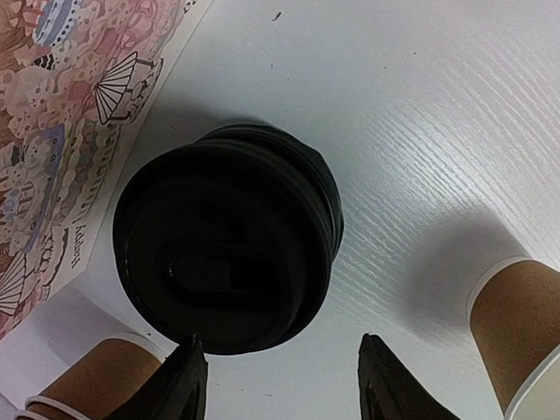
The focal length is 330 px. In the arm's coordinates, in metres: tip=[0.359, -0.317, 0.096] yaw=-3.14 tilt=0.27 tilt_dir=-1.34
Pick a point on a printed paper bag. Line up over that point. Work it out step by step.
Printed paper bag: pixel (61, 99)
Spot straight below the gripper: (288, 319)
Offset right in the image ~ -0.080 m
Offset up in the image ~ 0.080 m
Image right, in the arm's axes = (cos(yaw), sin(yaw)) = (cos(-3.14), sin(-3.14)) = (-1.000, -0.002)
Image up, in the arm's axes = (-sin(yaw), cos(yaw)) = (0.002, -1.000)
Move = offset right * image right + offset up * image up = -0.080 * (-1.000, -0.002) + 0.080 * (0.002, -1.000) = (0.080, -0.080) m
Goal = tip + move = (0.359, -0.317) + (0.080, -0.080) = (0.439, -0.397) m
Distance to move = sqrt(0.080**2 + (-0.080)**2) = 0.113 m
Already lined up (within 0.02 m)? 0.113 >= 0.02, so no
